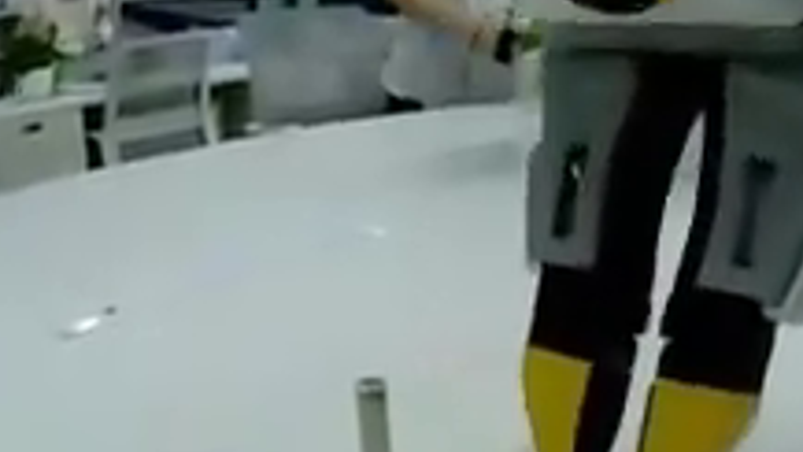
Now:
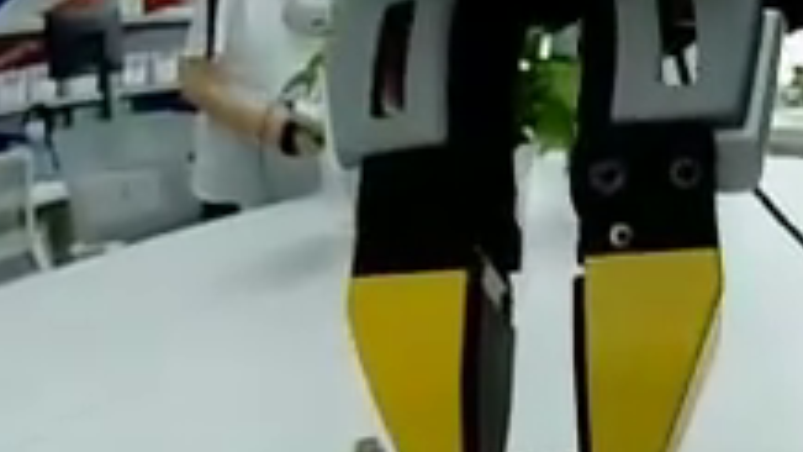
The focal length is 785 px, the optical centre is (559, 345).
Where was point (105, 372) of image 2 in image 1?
[284, 237]
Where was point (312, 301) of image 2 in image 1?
[501, 201]
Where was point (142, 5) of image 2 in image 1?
out of view
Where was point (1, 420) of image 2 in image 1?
[173, 269]
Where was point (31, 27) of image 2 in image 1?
out of view
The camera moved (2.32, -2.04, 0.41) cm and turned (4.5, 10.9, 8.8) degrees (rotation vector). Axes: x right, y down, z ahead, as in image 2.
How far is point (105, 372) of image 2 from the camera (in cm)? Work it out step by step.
Match in image 1: (284, 237)
Lens distortion: too large to triangulate
Depth by eye: about 58.8 cm
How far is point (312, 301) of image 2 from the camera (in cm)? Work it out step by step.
Match in image 1: (501, 201)
Lens distortion: too large to triangulate
Depth by eye: about 76.7 cm
